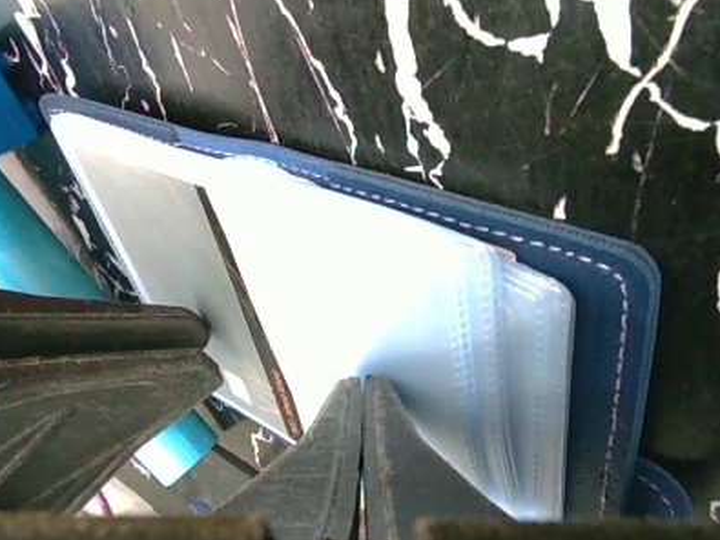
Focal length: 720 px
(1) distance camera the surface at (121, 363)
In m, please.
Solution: 0.169 m
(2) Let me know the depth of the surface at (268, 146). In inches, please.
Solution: 5.5 in
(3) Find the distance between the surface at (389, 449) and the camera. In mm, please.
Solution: 99 mm
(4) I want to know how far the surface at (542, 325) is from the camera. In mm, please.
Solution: 107 mm
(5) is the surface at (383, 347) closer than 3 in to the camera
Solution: no
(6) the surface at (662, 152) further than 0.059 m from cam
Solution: yes
